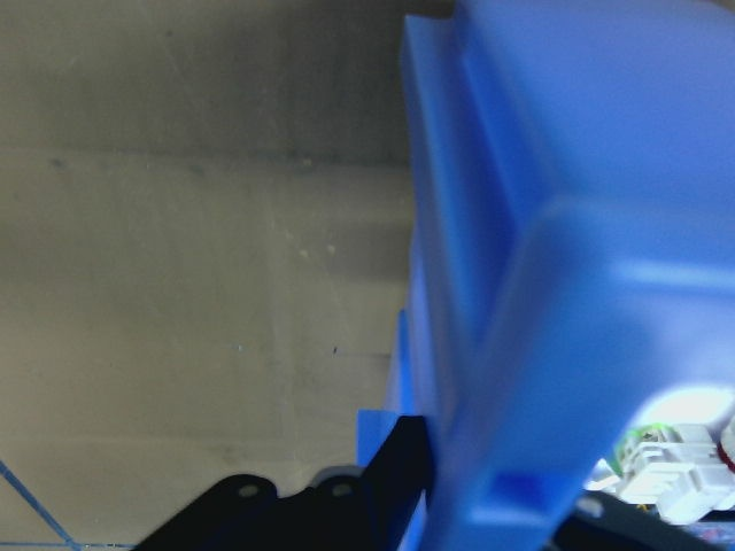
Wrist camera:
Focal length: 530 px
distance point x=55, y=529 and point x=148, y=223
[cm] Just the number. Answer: 42.0
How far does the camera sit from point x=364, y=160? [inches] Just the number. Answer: 9.2
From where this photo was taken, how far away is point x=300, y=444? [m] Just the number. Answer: 0.402
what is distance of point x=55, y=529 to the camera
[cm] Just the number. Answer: 50.8
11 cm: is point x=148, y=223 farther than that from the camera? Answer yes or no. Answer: yes
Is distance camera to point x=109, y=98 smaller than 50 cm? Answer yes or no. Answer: yes
